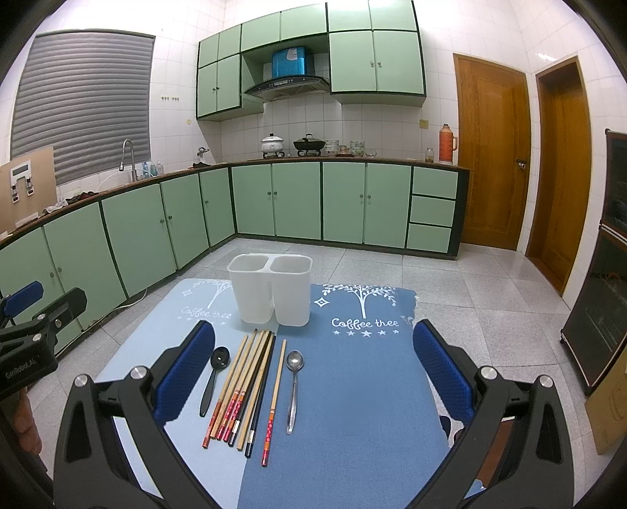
Query: Tell me the distance from the viewpoint to the white two-compartment holder near (270, 289).
Result: 43.3 cm
Query: Checking: how far is the black spoon near (217, 367) from my camera right now?
Result: 34.4 cm
Query: how far the metal spoon near (293, 386) from the white two-compartment holder near (270, 289)
Result: 18.0 cm
Query: Edge to edge, how wide is the white two-compartment holder near (270, 289)?
Result: 14.6 cm
